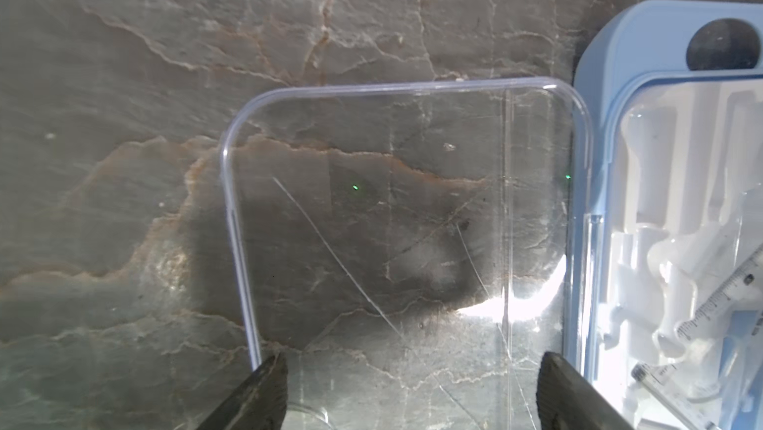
Depth aside, aligning with the lid at (x=405, y=197) needs a move of 2 mm left and 41 mm up.
Depth-wise, along the approach, the lid at (x=405, y=197) lies in front of the fingers by 27 mm.
